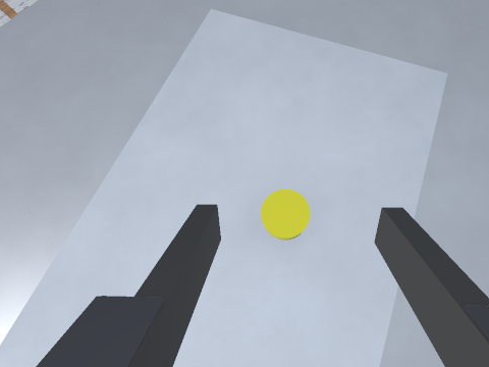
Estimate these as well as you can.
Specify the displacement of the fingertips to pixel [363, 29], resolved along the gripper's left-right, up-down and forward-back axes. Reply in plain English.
6.7 cm to the right, 11.7 cm up and 15.5 cm forward in the gripper frame.
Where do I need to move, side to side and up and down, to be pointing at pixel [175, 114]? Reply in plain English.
10.1 cm to the left and 4.5 cm up, then it's aligned.
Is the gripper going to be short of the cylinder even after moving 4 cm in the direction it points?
no
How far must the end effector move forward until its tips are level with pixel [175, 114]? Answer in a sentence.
I'd say 9.5 cm.
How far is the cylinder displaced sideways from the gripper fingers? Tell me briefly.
Best guess: 0.6 cm to the left.
